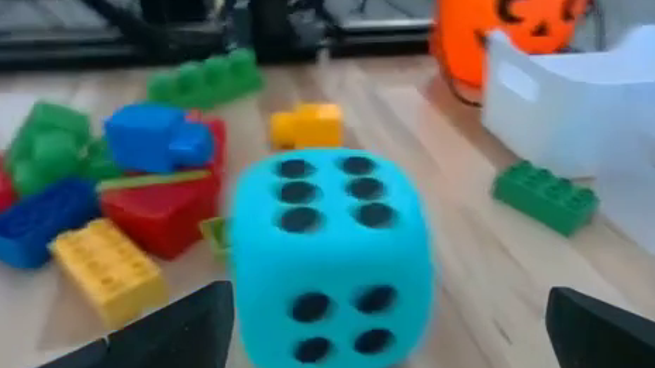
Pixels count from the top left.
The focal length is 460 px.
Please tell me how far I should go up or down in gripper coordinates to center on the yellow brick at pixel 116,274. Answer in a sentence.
The up/down offset of the yellow brick at pixel 116,274 from the tool axis, in the gripper frame, is 0.050 meters down.
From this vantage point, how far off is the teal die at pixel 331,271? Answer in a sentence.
Looking through the camera, the teal die at pixel 331,271 is about 0.165 meters away.
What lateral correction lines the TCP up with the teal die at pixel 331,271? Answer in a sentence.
To be in line with the teal die at pixel 331,271, the fingertips should slide 0.017 meters left.
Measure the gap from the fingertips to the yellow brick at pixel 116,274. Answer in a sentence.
Distance from the claw tips to the yellow brick at pixel 116,274 is estimated at 0.178 meters.
